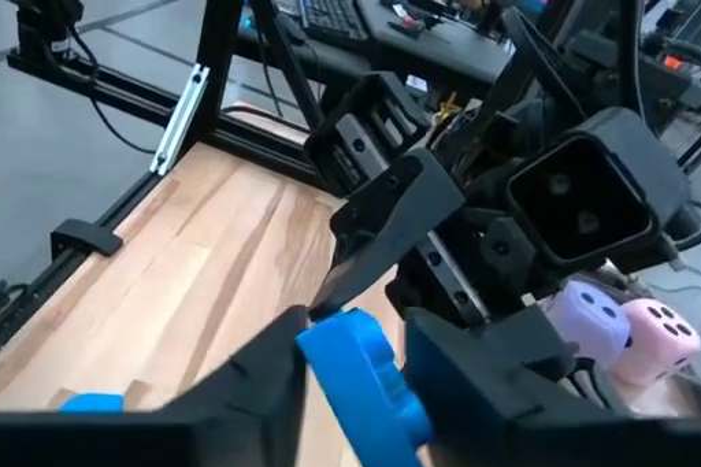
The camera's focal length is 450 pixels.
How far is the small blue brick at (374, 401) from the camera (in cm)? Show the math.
True size ~ 1.4 cm
Endpoints: (339, 420), (406, 385)
Apparent size = sqrt((406 - 339)**2 + (420 - 385)**2) = 76 px
Distance = focal length * true size / apparent size = 450 * 1.4 / 76 = 8.3 cm
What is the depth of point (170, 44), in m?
3.163
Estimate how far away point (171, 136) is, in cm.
55.9
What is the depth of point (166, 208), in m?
0.511
